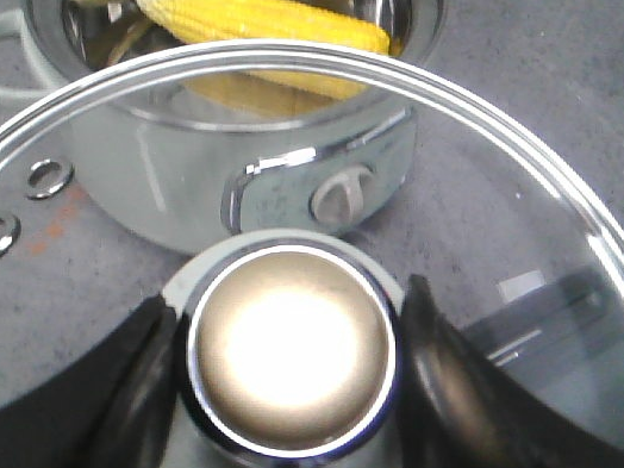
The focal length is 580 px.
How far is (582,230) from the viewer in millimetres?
180

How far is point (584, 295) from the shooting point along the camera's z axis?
0.40 m

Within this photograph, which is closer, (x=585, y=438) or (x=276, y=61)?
(x=585, y=438)

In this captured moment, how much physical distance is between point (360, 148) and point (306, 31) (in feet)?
0.37

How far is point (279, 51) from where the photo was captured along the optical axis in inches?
7.50

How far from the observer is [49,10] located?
31.0 centimetres

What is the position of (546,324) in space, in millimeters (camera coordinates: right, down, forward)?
(150, 58, 382)

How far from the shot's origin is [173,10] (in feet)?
1.29

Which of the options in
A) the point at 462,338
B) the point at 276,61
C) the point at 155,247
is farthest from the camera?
the point at 155,247

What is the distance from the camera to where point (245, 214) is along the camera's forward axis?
0.31 meters

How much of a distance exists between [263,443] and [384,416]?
0.072 ft

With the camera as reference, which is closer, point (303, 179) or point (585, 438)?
point (585, 438)

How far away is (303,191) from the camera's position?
0.30 m

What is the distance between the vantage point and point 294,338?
11.2 cm

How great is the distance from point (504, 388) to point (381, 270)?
0.04 metres

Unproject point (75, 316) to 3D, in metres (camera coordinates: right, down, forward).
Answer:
(-0.144, 0.050, 0.357)

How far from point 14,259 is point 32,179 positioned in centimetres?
6.5

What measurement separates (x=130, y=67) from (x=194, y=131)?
0.09 metres

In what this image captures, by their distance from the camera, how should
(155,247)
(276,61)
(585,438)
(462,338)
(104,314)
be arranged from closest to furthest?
(585,438), (462,338), (276,61), (104,314), (155,247)

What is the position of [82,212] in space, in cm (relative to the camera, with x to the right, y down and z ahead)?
(-15.7, -1.5, 39.7)

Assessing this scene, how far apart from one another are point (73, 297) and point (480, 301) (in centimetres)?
25.7

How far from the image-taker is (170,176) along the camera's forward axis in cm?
29.9

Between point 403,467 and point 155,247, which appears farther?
point 155,247
